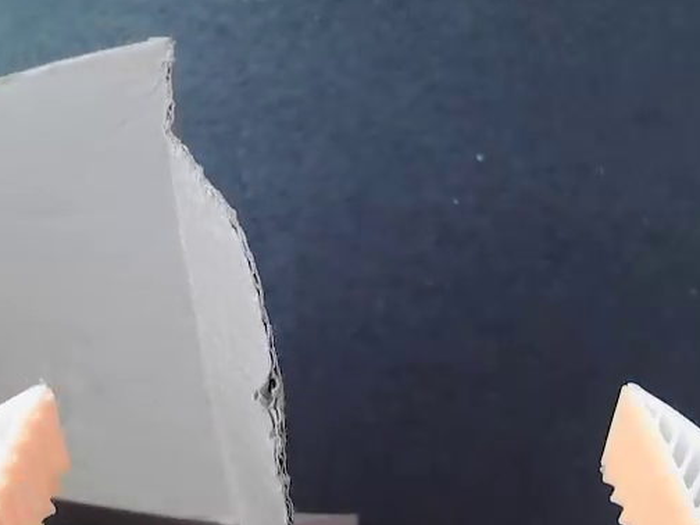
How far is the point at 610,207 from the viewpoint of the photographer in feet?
0.92

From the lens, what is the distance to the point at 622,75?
29.5cm

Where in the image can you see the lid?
(40, 247)

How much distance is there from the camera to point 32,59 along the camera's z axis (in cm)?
39.4

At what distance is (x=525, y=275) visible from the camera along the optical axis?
28.2cm

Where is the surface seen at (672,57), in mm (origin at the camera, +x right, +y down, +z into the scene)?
(140, -90, 291)

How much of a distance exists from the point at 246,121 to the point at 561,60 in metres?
0.14

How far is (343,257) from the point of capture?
30.4 cm

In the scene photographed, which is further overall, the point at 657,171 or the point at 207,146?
the point at 207,146

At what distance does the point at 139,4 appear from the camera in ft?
1.25

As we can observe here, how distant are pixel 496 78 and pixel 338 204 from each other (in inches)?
3.40

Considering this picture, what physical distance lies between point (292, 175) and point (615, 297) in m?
0.14

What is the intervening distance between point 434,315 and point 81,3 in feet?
0.91

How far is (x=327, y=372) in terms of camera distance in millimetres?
292

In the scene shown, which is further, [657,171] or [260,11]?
[260,11]

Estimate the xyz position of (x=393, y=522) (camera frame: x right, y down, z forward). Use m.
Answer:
(0.016, 0.095, 0.267)

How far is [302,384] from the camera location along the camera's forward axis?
293 millimetres
